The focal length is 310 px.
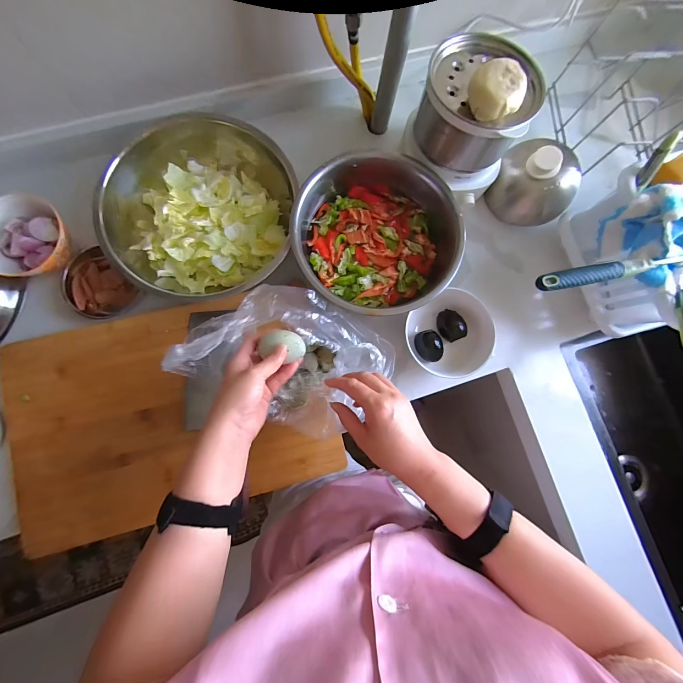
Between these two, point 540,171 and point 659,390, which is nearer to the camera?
point 540,171

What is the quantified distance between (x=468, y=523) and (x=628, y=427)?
36.04 inches

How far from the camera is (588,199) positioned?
2.163 ft

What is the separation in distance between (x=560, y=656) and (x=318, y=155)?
74.8 cm

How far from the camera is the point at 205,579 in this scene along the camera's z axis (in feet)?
0.948

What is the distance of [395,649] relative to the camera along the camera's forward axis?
194 millimetres

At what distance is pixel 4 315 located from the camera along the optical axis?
1.684 ft

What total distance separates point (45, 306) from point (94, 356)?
0.137 meters

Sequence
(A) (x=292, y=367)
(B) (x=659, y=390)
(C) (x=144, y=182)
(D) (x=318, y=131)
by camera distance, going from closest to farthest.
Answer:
(A) (x=292, y=367) → (C) (x=144, y=182) → (D) (x=318, y=131) → (B) (x=659, y=390)

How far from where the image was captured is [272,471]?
0.476 meters

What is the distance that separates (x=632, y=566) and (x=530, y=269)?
55.7 centimetres

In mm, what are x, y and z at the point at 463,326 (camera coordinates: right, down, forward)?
(199, -24, 501)

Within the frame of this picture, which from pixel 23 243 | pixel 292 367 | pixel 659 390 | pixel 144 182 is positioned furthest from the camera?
pixel 659 390

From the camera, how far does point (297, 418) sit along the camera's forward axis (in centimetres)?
44.8

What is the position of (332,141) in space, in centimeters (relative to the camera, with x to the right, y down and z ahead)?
(-1.7, -40.4, 62.0)

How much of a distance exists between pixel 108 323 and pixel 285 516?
40.7 cm

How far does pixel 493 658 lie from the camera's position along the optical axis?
0.602ft

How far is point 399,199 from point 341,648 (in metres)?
0.571

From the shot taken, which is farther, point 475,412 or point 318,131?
point 475,412

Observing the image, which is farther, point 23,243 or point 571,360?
point 571,360

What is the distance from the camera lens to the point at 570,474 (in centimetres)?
60.9

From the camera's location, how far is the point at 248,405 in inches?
13.30

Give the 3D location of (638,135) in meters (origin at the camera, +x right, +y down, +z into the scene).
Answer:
(0.563, -0.391, 0.583)
